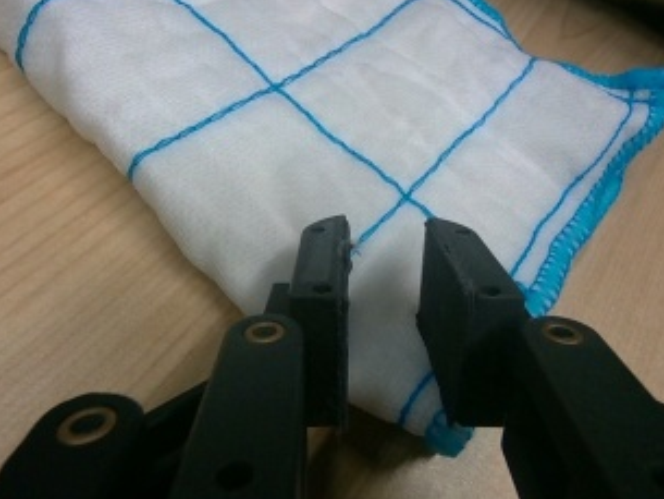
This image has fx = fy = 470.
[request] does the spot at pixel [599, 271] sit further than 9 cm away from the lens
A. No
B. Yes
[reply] B
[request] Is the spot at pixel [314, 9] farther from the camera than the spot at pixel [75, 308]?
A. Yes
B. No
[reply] A
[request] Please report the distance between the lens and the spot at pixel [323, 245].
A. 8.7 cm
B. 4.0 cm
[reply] A
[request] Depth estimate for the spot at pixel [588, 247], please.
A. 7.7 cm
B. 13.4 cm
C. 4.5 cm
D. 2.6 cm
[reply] B
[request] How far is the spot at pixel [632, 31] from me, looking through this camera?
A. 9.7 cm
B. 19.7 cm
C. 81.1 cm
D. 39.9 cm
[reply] B
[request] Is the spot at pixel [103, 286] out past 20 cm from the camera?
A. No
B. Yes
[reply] A
